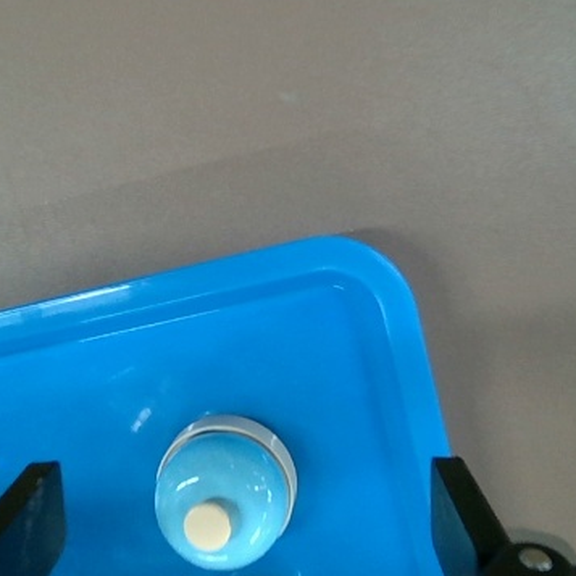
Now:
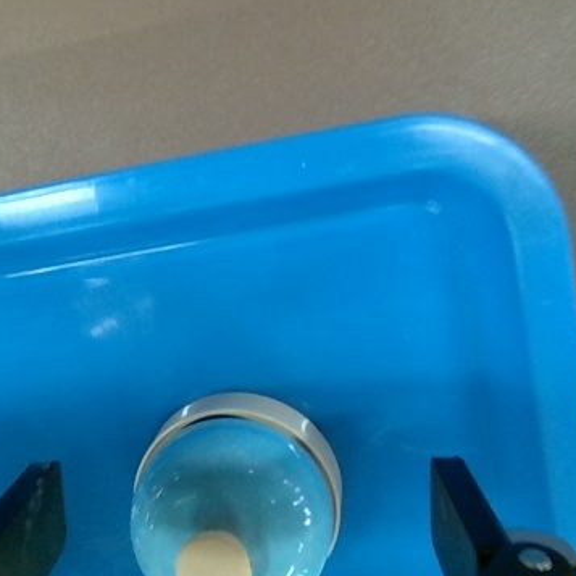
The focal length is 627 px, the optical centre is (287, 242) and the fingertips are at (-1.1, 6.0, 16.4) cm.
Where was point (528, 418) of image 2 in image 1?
[403, 422]
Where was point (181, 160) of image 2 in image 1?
[173, 273]
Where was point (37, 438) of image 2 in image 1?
[90, 450]
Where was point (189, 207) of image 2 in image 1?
[179, 301]
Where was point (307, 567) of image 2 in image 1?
[270, 527]
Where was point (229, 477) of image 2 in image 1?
[217, 470]
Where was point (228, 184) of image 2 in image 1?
[203, 286]
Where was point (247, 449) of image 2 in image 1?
[229, 452]
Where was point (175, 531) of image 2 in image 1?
[182, 506]
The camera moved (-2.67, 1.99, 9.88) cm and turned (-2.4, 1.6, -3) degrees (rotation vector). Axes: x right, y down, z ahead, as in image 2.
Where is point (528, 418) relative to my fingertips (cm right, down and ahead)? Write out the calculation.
Match in image 1: (403, 422)
Lens distortion: small
Without the rotation = (403, 422) rotated by (2.4, -1.6, 3) degrees = (375, 398)
Disparity in x = 375 − 528 = -153 px
Pixels from centre = 375 − 287 = 88 px
Depth = (focal length × move right − pixels from centre × move ahead) / disparity = (627 × (-2.67) − 88 × 9.88) / (-153) = (-1674.09 − 869.44) / (-153) = -2543.53 / (-153) = 16.6 cm
Right of the camera = (x − centre x) × depth / focal length = (528 − 287) × 16.6 / 627 = 6.4 cm
Down from the camera = (y − centre y) × depth / focal length = (418 − 242) × 16.6 / 627 = 4.7 cm
From the fingertips = (right, down, depth) − fingertips = (6.4, 4.7, 16.6) − (-1.1, 6.0, 16.4) = (7.5, -1.3, 0.2) cm
Would the fingertips close on that exact spot? no
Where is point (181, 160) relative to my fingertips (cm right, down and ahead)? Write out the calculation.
Match in image 1: (173, 273)
Lens distortion: small
Without the rotation = (173, 273) rotated by (2.4, -1.6, 3) degrees = (154, 240)
Disparity in y = 240 − 160 = 80 px
Pixels from centre = 240 − 242 = -2 px
Depth = (focal length × move down − pixels from centre × move ahead) / disparity = (627 × 1.99 − (-2) × 9.88) / 80 = (1247.73 − (-19.76)) / 80 = 1267.49 / 80 = 15.8 cm
Right of the camera = (x − centre x) × depth / focal length = (181 − 287) × 15.8 / 627 = -2.7 cm
Down from the camera = (y − centre y) × depth / focal length = (160 − 242) × 15.8 / 627 = -2.1 cm
From the fingertips = (right, down, depth) − fingertips = (-2.7, -2.1, 15.8) − (-1.1, 6.0, 16.4) = (-1.6, -8.1, -0.6) cm
Would the fingertips close on that exact spot? no
